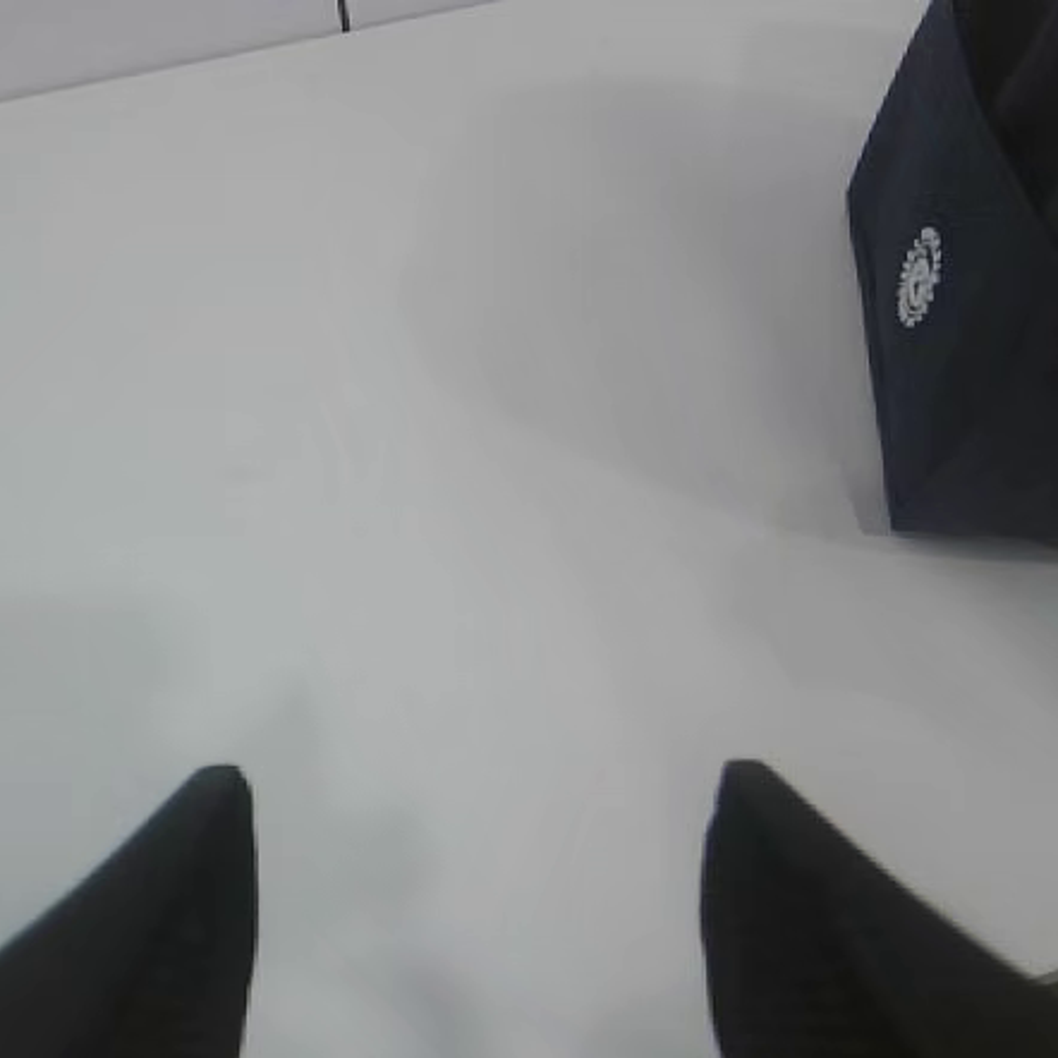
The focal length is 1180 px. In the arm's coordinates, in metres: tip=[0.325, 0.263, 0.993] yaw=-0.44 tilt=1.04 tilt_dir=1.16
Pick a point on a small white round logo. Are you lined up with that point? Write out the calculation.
Small white round logo: at (920, 276)
Going straight down, the gripper lands: below the image
Offset right in the image ≈ 0.158 m
Offset up in the image ≈ 0.296 m
Image right, in the arm's axes = (cos(yaw), sin(yaw)) = (cos(-0.44), sin(-0.44)) = (0.905, -0.426)
Image up, in the arm's axes = (-sin(yaw), cos(yaw)) = (0.426, 0.905)
Move = offset right × image right + offset up × image up = 0.158 × (0.905, -0.426) + 0.296 × (0.426, 0.905) = (0.269, 0.201) m
Goal = tip + move = (0.325, 0.263) + (0.269, 0.201) = (0.594, 0.464) m
Distance to move = √(0.269² + 0.201²) = 0.336 m
Lined up (within 0.02 m)? 0.336 ≥ 0.02, so no
